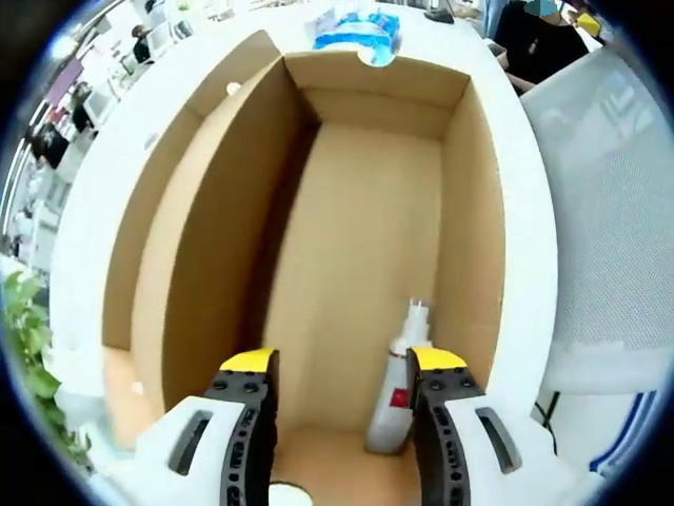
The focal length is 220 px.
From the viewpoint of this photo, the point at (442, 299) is 6 in away.
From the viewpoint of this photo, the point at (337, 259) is 7 in away.
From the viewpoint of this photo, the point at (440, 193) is 7 in away.
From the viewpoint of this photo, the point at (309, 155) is 8 in away.
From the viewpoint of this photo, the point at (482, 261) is 4 in away.
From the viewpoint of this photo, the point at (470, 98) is 5 in away.
